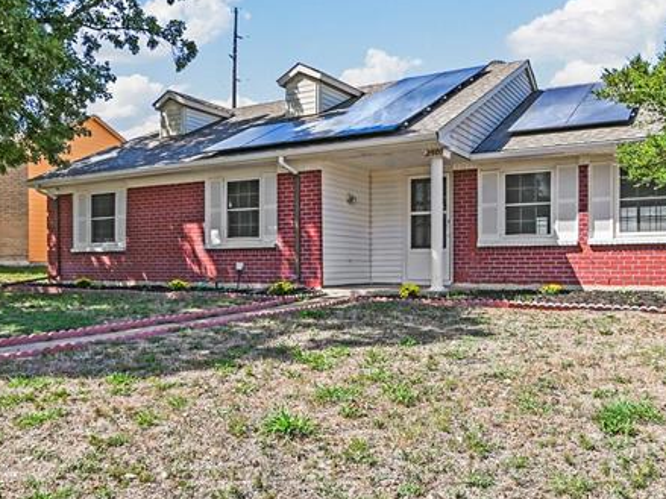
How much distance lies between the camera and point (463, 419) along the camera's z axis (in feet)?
13.4

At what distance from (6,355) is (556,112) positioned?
425 inches

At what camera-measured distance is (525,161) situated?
39.3 ft

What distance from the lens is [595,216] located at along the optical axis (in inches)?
449

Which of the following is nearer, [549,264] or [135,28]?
[549,264]

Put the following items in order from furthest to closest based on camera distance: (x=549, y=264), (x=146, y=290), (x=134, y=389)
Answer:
(x=146, y=290)
(x=549, y=264)
(x=134, y=389)

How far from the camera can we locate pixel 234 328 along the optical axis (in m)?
8.00

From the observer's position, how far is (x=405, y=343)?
661 cm

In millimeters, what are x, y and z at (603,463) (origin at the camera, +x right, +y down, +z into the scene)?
(1487, 1175, 3336)

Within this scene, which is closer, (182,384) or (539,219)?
(182,384)

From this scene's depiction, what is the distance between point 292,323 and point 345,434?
4.42m

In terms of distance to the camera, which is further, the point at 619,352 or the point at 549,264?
the point at 549,264

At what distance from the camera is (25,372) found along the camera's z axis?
5.70 meters

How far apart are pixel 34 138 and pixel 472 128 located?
29.1 feet

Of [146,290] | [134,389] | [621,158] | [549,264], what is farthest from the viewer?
[146,290]

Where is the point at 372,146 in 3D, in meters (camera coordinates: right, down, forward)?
(0.76, -1.84, 11.48)

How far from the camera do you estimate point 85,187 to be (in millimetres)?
16657

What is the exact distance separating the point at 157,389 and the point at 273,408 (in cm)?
114

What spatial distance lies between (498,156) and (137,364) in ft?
27.2

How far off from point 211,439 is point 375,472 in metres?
1.09

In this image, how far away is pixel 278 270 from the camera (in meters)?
13.3

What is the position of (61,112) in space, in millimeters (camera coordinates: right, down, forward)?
(-5696, -2866, 13954)

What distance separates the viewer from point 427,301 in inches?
406
